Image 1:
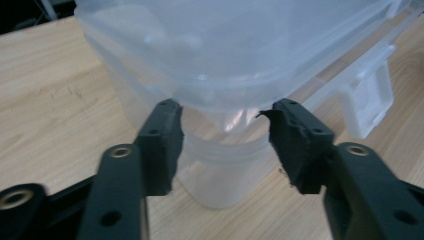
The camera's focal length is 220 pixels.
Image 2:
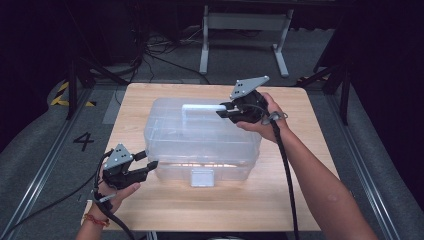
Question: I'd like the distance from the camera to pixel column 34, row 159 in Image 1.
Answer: Around 211mm

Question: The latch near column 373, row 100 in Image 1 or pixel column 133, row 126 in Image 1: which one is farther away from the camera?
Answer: Pixel column 133, row 126 in Image 1

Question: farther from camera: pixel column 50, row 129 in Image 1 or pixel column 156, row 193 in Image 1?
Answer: Pixel column 50, row 129 in Image 1

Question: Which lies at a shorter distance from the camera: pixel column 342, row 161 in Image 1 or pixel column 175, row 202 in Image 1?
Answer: Pixel column 342, row 161 in Image 1

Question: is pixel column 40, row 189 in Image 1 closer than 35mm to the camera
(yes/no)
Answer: No

